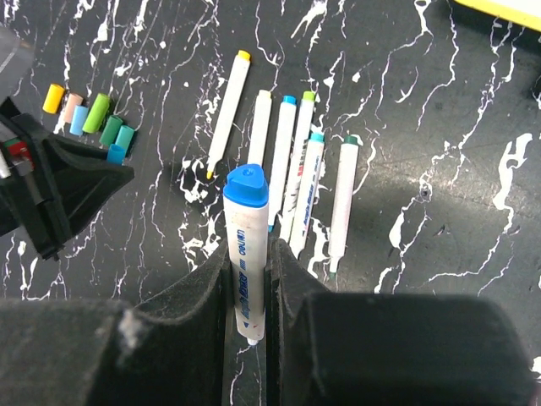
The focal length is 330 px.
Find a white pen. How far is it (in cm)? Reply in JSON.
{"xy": [241, 65], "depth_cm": 27.9}
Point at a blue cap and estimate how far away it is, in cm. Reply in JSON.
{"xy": [247, 188], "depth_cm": 8.9}
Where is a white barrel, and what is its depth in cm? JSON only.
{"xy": [264, 101], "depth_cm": 27.4}
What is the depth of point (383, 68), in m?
0.247
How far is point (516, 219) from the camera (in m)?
0.221
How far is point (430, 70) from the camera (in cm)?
23.6
